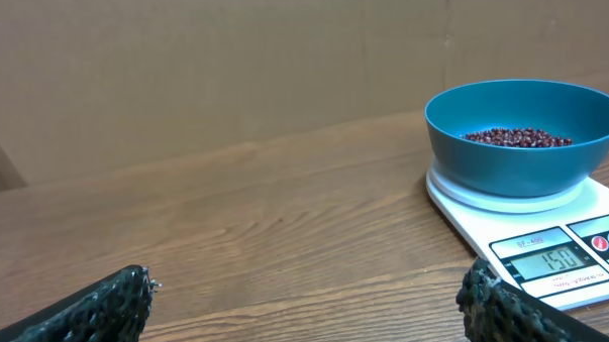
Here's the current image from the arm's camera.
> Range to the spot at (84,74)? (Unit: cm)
54.1
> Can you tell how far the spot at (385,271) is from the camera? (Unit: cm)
30.2
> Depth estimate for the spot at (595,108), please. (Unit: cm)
30.8
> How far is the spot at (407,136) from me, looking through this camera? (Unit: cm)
52.7
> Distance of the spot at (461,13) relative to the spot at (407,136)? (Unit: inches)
9.3
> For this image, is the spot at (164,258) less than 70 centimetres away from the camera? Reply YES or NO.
YES
